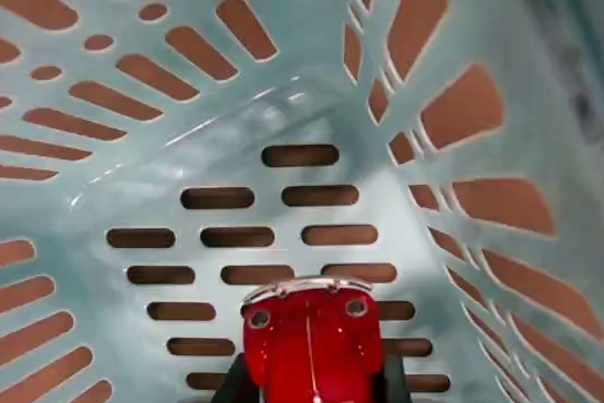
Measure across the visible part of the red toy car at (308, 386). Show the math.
Physical size ≈ 3.4 cm
Opposite edges: (262, 389), (377, 384)
Apparent size = √((377 − 262)² + (389 − 384)²) = 115 px
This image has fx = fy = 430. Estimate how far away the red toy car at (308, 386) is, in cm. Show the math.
Depth = focal length × physical size ÷ apparent size = 430 × 3.4 ÷ 115 = 12.7 cm
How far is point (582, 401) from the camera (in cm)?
12.9
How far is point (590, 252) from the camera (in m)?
0.086
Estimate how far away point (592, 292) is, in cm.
9.3
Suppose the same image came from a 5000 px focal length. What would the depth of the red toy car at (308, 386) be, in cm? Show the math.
Depth = focal length × physical size ÷ apparent size = 5000 × 3.4 ÷ 115 = 147.8 cm
